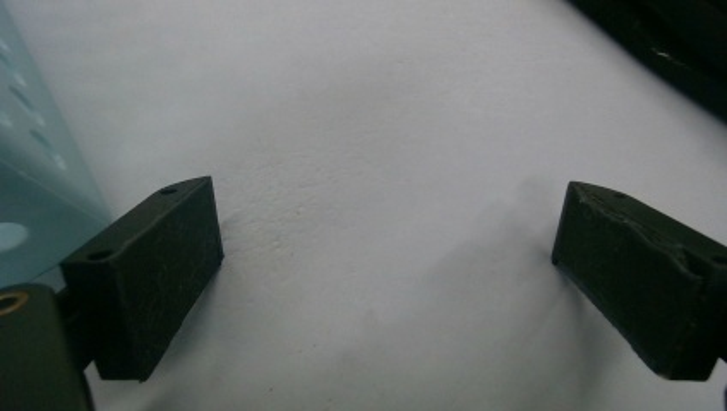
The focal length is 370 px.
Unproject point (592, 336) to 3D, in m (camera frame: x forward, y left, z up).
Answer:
(0.092, -0.057, -0.033)

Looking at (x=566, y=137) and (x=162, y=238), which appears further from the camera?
(x=566, y=137)

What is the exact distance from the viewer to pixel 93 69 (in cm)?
12.4

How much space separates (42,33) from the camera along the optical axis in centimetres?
13.0

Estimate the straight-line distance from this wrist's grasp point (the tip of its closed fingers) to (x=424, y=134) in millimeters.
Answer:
26

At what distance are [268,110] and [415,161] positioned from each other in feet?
0.163

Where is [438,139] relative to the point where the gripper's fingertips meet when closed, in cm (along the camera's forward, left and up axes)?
(0.4, -1.3, 2.3)

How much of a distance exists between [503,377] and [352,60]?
10.7 cm

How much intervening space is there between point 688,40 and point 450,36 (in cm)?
8.5

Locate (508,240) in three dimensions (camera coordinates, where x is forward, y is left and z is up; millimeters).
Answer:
(103, -40, -10)

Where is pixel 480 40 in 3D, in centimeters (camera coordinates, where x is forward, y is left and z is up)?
(13.5, -4.3, 6.0)

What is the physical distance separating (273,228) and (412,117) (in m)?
0.056

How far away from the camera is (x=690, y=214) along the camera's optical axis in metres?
0.108

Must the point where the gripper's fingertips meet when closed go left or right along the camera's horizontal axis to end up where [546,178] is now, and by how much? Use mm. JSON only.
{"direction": "right", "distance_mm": 45}

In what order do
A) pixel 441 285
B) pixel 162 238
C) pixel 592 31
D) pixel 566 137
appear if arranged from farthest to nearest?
pixel 592 31 > pixel 566 137 > pixel 441 285 > pixel 162 238

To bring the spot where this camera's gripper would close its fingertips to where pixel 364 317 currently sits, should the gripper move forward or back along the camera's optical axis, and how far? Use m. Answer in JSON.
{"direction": "back", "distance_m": 0.019}

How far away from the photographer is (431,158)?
0.371 feet

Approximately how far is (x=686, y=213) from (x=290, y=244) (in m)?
0.115

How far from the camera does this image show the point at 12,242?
0.257 feet

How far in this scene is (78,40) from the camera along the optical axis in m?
0.129

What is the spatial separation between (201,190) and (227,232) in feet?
0.068

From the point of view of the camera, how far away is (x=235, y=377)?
8.6 centimetres

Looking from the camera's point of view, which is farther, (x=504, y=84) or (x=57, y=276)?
(x=504, y=84)

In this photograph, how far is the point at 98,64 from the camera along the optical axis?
12.5 centimetres

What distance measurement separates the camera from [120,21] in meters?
0.133

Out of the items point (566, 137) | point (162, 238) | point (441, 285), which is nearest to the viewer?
point (162, 238)

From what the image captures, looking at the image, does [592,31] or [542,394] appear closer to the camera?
[542,394]
